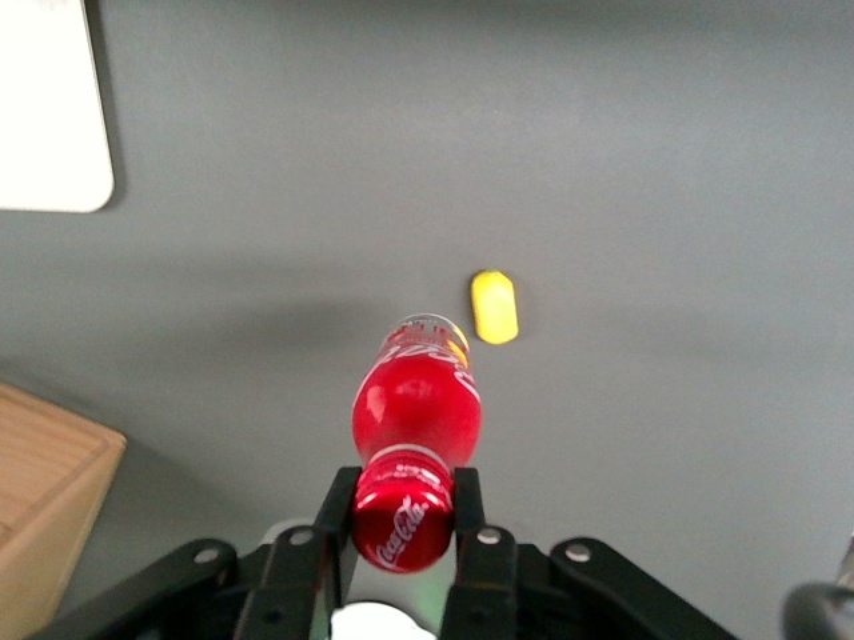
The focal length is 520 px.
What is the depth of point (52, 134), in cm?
49.1
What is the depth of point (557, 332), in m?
0.585
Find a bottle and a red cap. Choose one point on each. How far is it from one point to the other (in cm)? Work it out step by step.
Bottle: pixel (416, 407), depth ≈ 17.4 cm
Red cap: pixel (404, 510), depth ≈ 12.3 cm
Offset across the image ≈ 1.6 cm
Depth offset = 17.4 - 12.3 = 5.1 cm
Distance = √(offset across the image² + depth offset²) = √(1.6² + 5.1²) = 5.3 cm
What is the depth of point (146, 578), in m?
0.095
